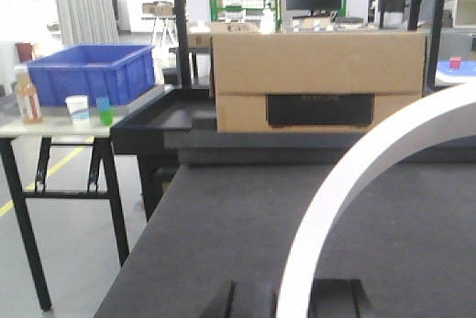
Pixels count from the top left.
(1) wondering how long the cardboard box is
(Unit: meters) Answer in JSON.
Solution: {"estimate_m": 0.45}
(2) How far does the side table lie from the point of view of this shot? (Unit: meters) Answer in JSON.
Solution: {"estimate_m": 1.53}
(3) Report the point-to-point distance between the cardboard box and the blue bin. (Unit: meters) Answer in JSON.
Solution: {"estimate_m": 0.92}
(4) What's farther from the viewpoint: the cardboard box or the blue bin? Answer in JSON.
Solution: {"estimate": "blue bin"}
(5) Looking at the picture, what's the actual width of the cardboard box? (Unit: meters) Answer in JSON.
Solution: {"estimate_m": 0.21}
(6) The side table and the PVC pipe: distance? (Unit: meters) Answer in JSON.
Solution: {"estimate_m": 1.64}
